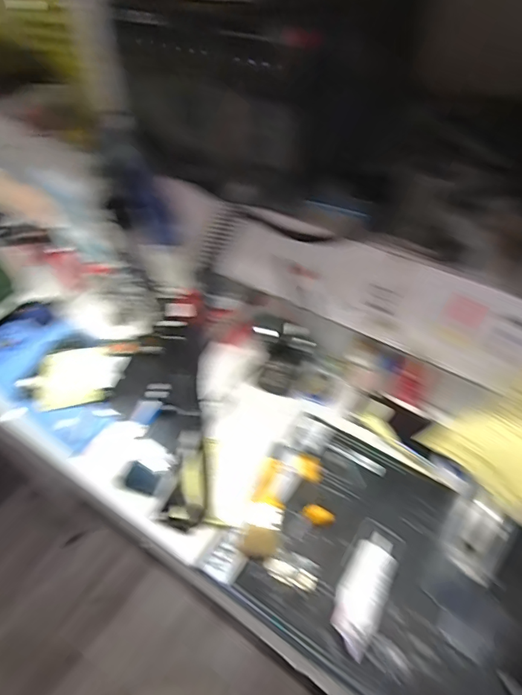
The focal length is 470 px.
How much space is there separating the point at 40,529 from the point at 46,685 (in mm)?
436

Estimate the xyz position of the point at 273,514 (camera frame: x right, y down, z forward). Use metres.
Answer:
(0.020, 0.266, 0.747)

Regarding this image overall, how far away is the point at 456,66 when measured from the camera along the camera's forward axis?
44.5cm

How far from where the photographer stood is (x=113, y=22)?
1.275 ft

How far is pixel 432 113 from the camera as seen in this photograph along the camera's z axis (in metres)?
0.460

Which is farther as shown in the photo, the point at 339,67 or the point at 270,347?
the point at 270,347

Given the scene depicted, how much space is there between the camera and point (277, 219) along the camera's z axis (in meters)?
0.367

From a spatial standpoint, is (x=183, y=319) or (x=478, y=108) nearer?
(x=478, y=108)

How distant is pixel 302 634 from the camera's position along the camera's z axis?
0.655 metres

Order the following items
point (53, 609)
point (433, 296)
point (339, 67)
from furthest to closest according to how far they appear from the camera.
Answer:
point (53, 609) > point (339, 67) > point (433, 296)

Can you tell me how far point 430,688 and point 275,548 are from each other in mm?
260

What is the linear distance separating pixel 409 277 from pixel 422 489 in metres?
0.510

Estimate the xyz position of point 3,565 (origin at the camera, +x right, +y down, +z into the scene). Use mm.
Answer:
(-804, 681, 1466)

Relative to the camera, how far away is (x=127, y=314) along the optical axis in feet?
3.547

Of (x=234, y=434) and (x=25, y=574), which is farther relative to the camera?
(x=25, y=574)

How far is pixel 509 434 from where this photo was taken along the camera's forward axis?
0.400 metres

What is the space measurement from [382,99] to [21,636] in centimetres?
159.4

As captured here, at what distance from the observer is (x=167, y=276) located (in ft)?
1.765

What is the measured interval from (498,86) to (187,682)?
4.727 feet

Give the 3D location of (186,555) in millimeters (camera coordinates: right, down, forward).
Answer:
(-113, 317, 713)

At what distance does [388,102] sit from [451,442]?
0.331 m

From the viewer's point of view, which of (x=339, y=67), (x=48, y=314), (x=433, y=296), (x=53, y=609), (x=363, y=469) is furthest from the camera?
(x=53, y=609)

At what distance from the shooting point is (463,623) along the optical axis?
2.048 feet
